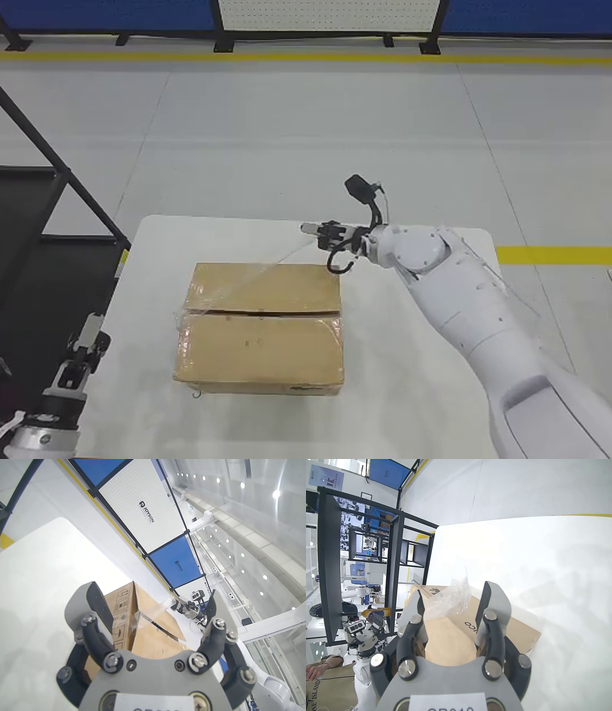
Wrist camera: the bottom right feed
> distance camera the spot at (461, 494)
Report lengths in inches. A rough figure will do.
52 in or so.
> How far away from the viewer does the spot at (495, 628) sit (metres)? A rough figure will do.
It's about 0.07 m away.
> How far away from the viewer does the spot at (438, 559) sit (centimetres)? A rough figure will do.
58 cm, roughly.
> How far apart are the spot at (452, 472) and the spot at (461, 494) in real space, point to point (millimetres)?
Roughly 496 mm.
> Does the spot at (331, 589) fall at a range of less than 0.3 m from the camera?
No.
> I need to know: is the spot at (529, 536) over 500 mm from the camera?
No.
